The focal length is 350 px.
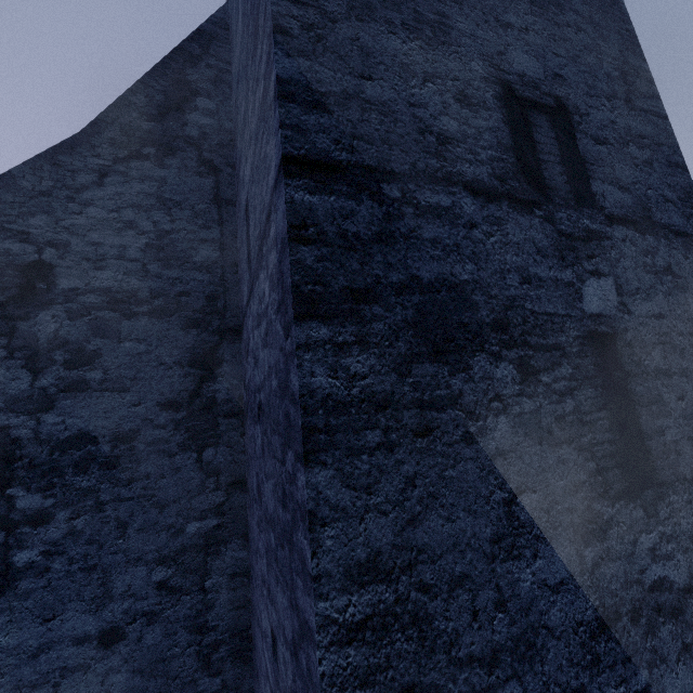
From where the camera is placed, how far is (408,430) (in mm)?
1379

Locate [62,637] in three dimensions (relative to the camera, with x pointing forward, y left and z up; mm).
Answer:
(2703, 2217, -2268)

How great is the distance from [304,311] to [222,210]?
332cm

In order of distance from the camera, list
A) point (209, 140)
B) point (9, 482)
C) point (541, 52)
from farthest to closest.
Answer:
point (209, 140) → point (9, 482) → point (541, 52)

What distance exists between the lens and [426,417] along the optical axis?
4.66 feet

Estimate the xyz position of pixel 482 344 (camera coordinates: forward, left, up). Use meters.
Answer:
(1.62, -0.64, 0.01)

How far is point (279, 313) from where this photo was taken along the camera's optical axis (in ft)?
5.21

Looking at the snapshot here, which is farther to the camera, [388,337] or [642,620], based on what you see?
[642,620]

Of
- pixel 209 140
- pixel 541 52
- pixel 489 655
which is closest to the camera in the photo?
pixel 489 655

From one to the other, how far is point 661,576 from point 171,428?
359 centimetres

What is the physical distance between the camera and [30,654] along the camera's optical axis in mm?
2621

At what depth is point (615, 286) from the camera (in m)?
2.09

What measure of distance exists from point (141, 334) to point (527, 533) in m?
3.53

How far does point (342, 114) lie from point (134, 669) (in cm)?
425

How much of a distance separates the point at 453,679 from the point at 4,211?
189 inches

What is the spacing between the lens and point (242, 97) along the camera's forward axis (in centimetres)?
318

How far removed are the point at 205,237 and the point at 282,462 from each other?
10.4ft

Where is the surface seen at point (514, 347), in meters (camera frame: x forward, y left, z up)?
(1.69, -0.82, 0.00)

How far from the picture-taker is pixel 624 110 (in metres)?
2.69

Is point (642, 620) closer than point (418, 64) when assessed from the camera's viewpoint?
Yes

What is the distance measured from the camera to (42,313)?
10.4 feet

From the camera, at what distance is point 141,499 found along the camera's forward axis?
309 centimetres

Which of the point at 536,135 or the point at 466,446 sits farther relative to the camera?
the point at 536,135
